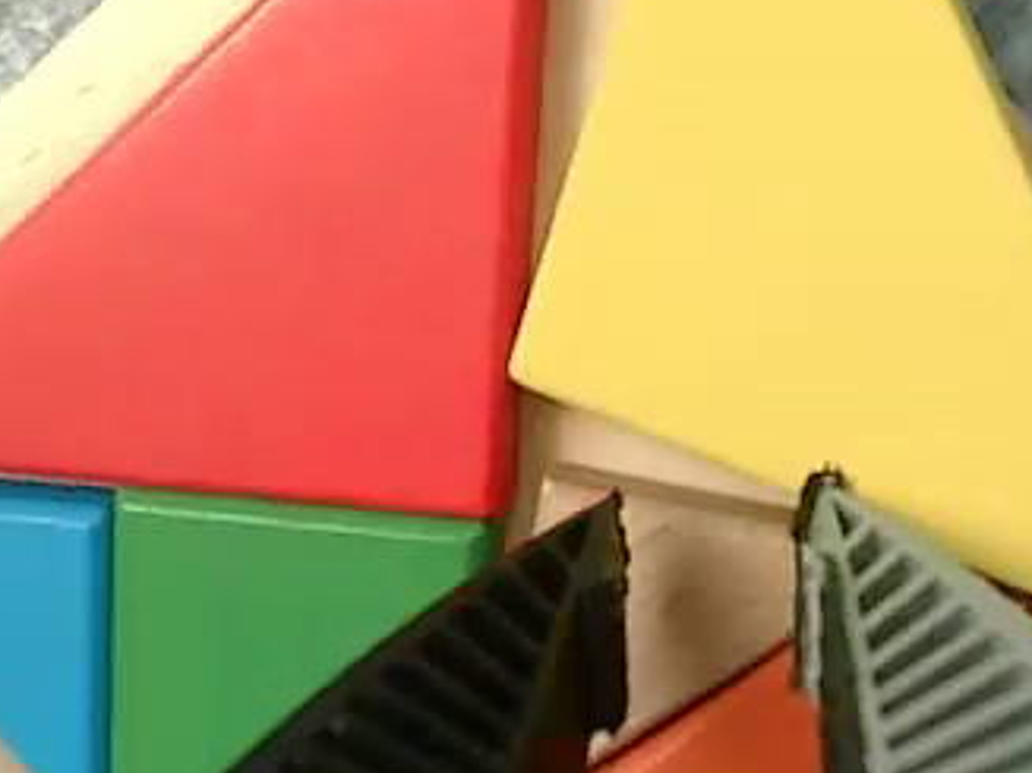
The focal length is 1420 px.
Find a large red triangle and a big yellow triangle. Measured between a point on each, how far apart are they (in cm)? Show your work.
Large red triangle: at (269, 295), depth ~ 12.8 cm
Big yellow triangle: at (803, 269), depth ~ 12.2 cm
Gap across the image ~ 4.8 cm
Depth gap = 12.8 - 12.2 = 0.6 cm
Total distance = sqrt(gap across the image**2 + depth gap**2) = sqrt(4.8**2 + 0.6**2) = 4.8 cm
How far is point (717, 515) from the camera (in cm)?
13.1
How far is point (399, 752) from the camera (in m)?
0.096
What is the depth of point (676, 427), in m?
0.126
